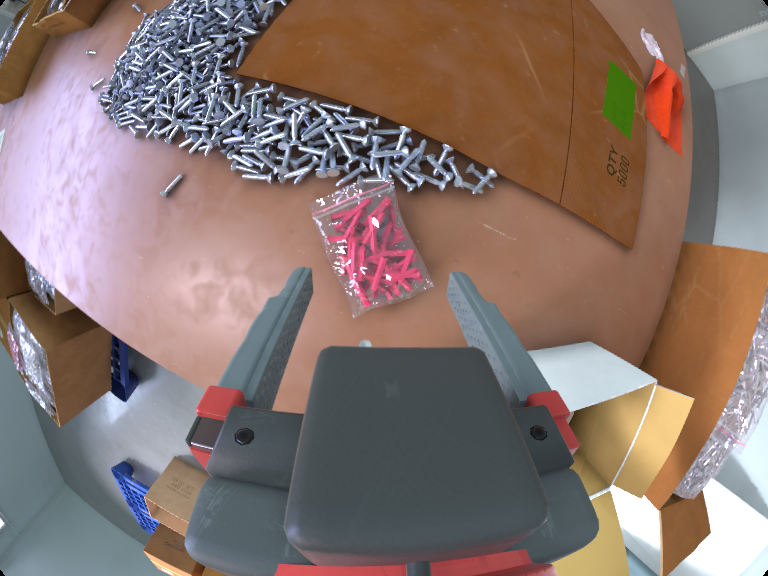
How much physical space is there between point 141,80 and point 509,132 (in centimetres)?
42.7

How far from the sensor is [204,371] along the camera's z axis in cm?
27.3

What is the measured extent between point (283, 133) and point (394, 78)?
11.6 cm

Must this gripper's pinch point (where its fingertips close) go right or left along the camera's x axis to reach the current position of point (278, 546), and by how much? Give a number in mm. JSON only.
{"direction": "left", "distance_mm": 16}

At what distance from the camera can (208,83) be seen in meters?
0.203

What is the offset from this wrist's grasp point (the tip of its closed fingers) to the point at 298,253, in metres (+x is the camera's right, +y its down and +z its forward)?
(-0.077, -0.028, 0.086)

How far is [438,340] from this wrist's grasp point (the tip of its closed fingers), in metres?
0.133

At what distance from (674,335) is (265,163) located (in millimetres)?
567

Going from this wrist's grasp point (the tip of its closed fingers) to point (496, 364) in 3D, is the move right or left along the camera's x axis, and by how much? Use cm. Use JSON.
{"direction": "right", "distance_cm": 4.3}

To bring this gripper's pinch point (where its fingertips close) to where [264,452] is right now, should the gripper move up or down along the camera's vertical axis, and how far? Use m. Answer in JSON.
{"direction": "down", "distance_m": 0.038}

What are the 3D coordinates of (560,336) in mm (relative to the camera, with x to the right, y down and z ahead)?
(203, 56, 284)

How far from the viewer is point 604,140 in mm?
236

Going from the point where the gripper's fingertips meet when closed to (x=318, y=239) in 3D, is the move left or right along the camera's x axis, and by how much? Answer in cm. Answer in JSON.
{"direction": "left", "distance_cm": 5.8}

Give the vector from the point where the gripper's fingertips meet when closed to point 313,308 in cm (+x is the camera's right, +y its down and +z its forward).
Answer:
(-6.5, 2.3, 9.6)

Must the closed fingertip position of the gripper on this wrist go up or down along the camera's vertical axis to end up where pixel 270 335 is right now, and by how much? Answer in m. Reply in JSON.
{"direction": "down", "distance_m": 0.021}

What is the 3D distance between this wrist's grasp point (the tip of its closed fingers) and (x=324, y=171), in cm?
12.2

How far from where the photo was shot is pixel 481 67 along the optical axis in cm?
21.9

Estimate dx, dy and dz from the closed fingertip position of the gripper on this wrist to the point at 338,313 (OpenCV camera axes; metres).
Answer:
(-0.041, 0.027, 0.098)

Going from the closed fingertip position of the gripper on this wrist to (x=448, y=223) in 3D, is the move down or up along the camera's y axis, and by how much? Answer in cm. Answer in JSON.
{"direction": "up", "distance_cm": 5.6}

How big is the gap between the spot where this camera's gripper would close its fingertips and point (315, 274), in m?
0.110
